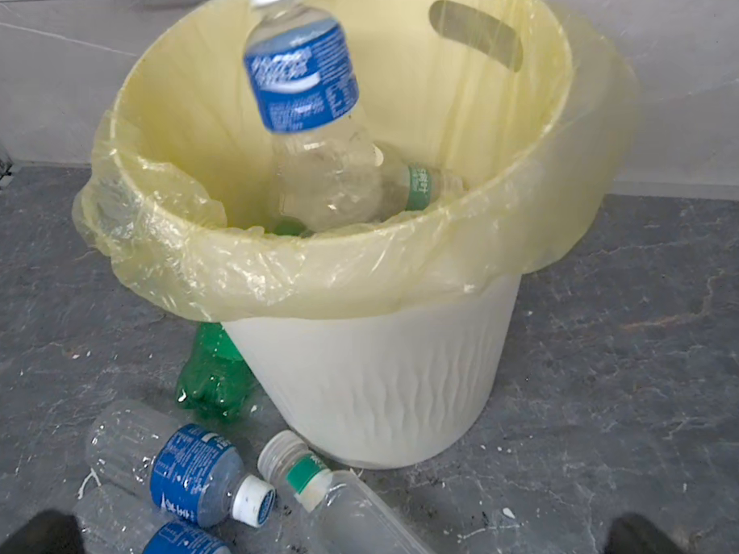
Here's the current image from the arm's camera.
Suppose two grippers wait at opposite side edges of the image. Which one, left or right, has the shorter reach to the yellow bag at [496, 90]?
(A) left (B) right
B
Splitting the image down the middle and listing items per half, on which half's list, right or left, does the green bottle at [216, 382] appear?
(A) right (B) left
B
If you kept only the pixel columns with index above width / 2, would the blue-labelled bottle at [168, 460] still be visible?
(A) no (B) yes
A
